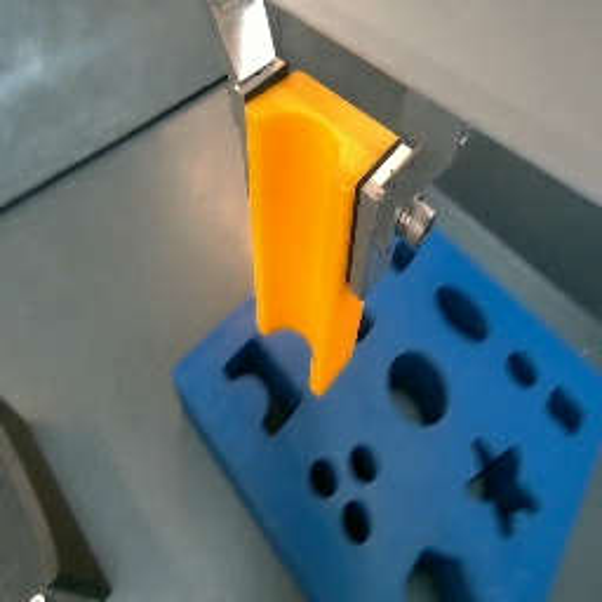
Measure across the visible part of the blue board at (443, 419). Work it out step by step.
True size ≈ 24.1 cm
Opposite edges: (269, 534), (560, 343)
Size in the image = sqrt((560 - 269)^2 + (534 - 343)^2) = 348 px
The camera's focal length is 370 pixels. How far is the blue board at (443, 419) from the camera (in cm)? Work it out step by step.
Distance from the camera = focal length * true size / size in the image = 370 * 24.1 / 348 = 25.6 cm
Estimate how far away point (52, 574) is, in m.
0.17
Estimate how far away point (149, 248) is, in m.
0.35
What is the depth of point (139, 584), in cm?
23.3
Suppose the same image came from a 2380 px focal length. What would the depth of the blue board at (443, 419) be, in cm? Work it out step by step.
Distance from the camera = focal length * true size / size in the image = 2380 * 24.1 / 348 = 164.8 cm
